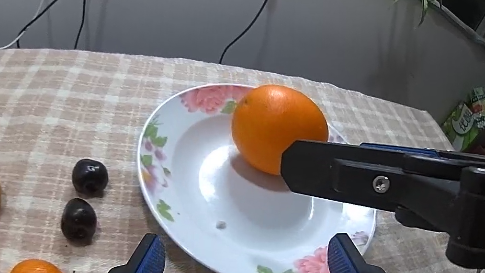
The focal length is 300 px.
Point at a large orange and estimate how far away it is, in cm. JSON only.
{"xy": [275, 116], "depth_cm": 19.0}
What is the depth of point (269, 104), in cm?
19.2
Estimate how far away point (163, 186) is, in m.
0.174
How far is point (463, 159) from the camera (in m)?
0.065
